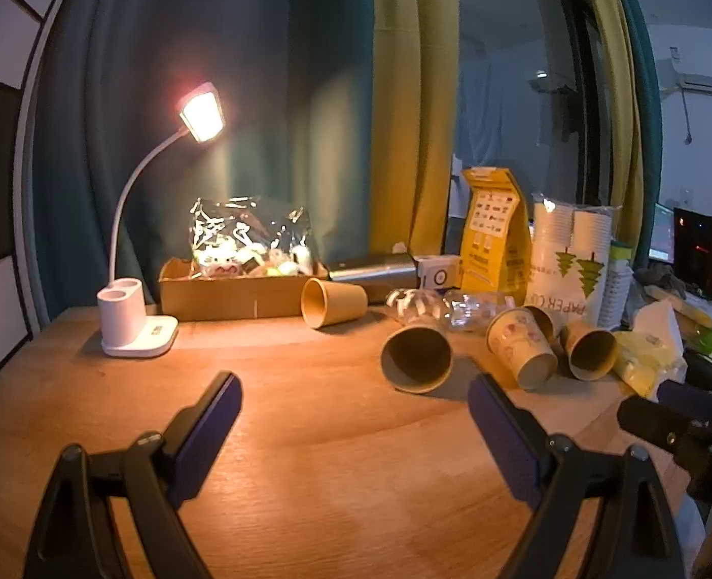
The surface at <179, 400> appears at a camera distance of 24.6cm.
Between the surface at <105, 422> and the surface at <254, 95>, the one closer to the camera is the surface at <105, 422>.
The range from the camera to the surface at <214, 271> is 39.6cm.
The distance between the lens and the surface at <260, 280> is 43.0cm.
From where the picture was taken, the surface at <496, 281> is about 50.5cm away.
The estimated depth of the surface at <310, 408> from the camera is 26.7cm.
